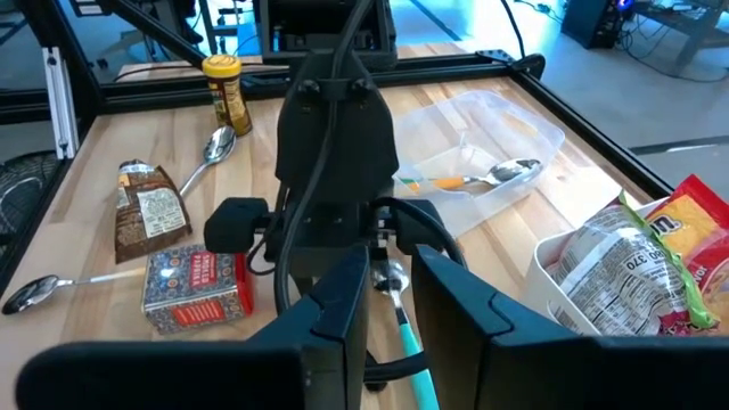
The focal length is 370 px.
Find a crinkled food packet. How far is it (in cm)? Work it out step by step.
Location: (627, 283)
Edges: (592, 322), (672, 254)
Span in pixels = √((672 - 592)² + (322 - 254)²) = 105 px
Real span ≈ 6.7 cm
Distance = focal length × real span / span in pixels = 370 × 6.7 / 105 = 23.6 cm
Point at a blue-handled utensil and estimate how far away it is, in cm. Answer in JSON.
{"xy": [391, 279], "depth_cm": 35.4}
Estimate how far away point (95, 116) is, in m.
0.572
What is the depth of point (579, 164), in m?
0.519
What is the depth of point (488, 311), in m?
0.066
